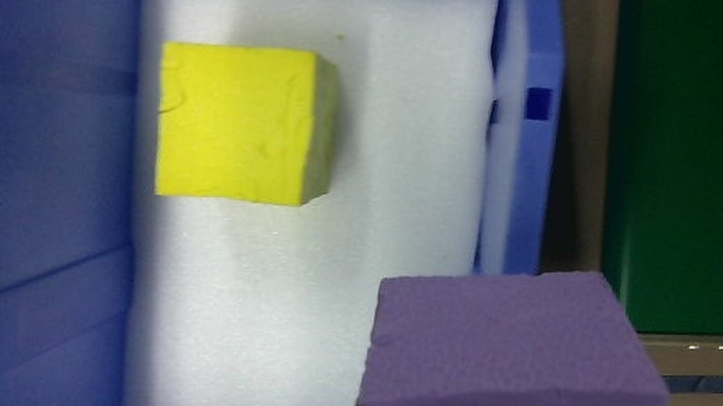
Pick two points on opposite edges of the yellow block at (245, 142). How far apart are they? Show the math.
Real span ≈ 5.9 cm
Endpoints: (243, 199), (251, 47)
Span in pixels = √((251 - 243)² + (199 - 47)²) = 152 px
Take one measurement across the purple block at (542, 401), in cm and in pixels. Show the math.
Real span ≈ 5.7 cm
Endpoints: (359, 401), (668, 401)
Span in pixels = 668 - 359 = 309 px
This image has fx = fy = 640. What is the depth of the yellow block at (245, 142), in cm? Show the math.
Distance = focal length · real span / span in pixels = 640 · 5.9 / 152 = 24.8 cm
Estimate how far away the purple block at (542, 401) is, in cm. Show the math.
Distance = focal length · real span / span in pixels = 640 · 5.7 / 309 = 11.8 cm
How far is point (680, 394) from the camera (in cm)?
36.2
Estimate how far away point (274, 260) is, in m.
0.32
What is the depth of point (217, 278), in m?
0.32
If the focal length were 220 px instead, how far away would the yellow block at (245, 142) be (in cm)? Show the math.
Distance = focal length · real span / span in pixels = 220 · 5.9 / 152 = 8.5 cm
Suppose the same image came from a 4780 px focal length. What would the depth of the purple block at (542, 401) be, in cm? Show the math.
Distance = focal length · real span / span in pixels = 4780 · 5.7 / 309 = 88.2 cm
